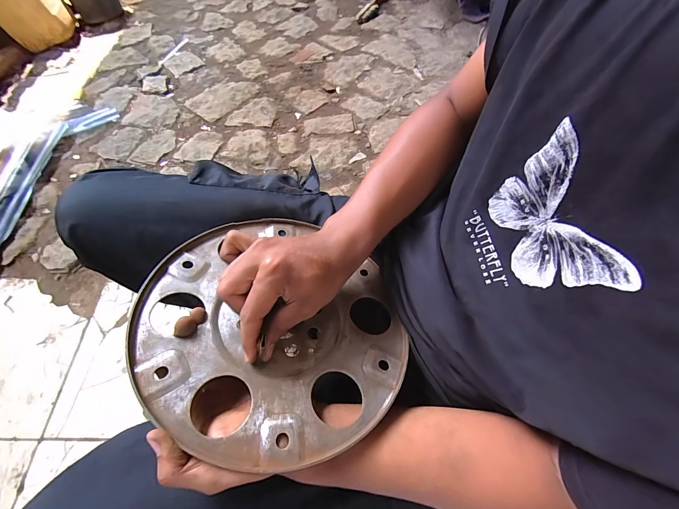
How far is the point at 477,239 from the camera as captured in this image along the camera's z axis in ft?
0.976

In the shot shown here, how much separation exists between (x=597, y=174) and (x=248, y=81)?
4.582 feet

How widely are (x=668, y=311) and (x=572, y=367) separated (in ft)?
0.280

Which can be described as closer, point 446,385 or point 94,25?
point 446,385

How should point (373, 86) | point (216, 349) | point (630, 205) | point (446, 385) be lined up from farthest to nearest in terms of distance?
point (373, 86) > point (446, 385) > point (216, 349) > point (630, 205)

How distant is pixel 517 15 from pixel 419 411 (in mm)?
367

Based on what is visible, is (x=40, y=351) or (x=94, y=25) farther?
(x=94, y=25)

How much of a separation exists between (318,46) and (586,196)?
1.530 m

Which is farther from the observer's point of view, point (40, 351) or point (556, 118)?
point (40, 351)

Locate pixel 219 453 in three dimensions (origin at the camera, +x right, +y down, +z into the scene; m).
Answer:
(-0.091, 0.151, 0.234)

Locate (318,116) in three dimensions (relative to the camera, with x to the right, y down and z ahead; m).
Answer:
(-0.081, -0.519, 1.165)

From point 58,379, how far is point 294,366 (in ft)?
2.625

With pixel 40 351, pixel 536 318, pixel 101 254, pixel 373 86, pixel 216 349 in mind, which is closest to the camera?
pixel 536 318

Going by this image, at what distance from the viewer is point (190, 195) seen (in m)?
0.378

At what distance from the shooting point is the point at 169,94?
125.4cm

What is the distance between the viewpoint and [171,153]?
3.572 ft

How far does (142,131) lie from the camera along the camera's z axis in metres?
1.134

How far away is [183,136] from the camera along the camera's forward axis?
1140mm

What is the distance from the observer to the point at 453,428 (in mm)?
281

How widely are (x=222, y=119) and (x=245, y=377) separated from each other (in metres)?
1.154

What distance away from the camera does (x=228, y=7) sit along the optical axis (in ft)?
5.245

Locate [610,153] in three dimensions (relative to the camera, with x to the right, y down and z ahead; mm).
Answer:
(158, -59, 179)

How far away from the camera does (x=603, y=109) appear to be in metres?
0.180
